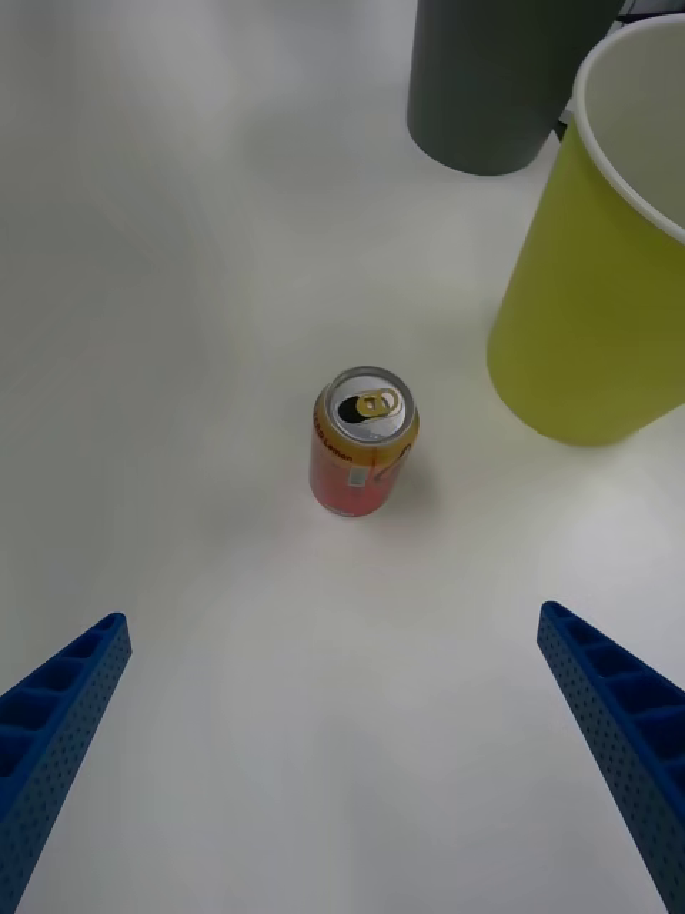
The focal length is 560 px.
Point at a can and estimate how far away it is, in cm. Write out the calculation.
Location: (363, 460)
Edge pixels: (311, 438), (412, 445)
Apparent size = sqrt((412 - 311)**2 + (445 - 438)**2) = 101 px
Physical size ~ 6.2 cm
Distance = focal length * physical size / apparent size = 560 * 6.2 / 101 = 34.4 cm
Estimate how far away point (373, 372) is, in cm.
34.4
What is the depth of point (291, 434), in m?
0.460
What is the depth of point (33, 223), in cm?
51.0
